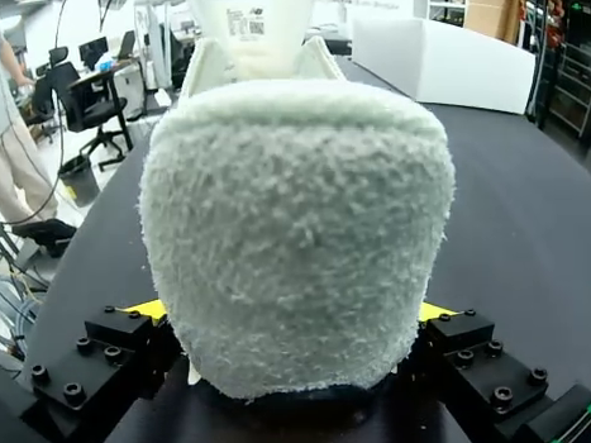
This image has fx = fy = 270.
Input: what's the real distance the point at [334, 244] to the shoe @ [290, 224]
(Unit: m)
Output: 0.009
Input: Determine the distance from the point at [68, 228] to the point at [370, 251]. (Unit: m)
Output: 0.985
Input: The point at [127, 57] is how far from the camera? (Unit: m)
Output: 1.444
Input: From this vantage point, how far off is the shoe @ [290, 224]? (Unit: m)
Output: 0.046
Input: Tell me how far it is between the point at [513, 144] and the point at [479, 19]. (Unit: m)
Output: 3.547
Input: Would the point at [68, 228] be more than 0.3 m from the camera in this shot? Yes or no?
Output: yes
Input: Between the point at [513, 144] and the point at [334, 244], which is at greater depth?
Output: point at [513, 144]
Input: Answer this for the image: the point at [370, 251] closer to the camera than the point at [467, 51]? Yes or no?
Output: yes
